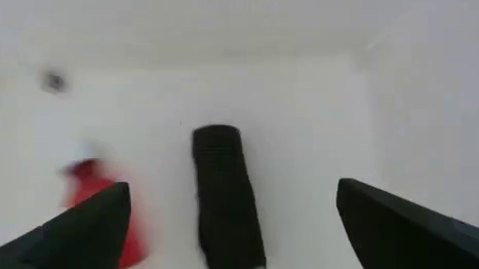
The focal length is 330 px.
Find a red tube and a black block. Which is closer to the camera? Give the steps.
Red tube: pixel (88, 185), depth: about 28.0 cm
Black block: pixel (228, 215), depth: about 23.1 cm
Comparison: 23.1 < 28.0
Closer: black block
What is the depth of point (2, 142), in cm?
29.9
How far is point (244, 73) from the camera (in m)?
0.283
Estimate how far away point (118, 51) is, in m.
0.256
